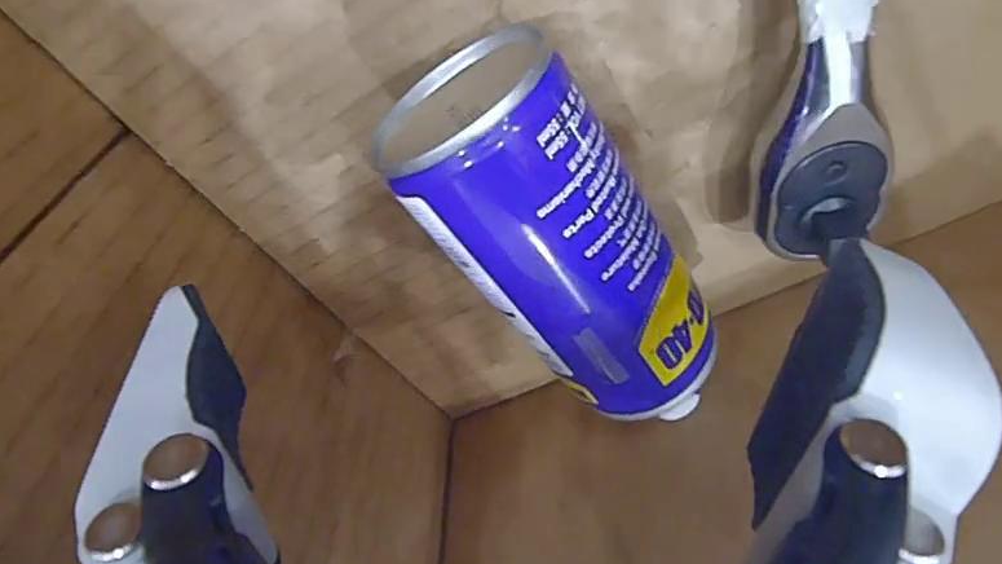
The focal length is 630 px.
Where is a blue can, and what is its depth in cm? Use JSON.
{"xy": [497, 154], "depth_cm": 11.8}
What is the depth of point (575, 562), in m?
0.17
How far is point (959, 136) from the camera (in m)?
0.16
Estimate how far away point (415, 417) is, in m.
0.21
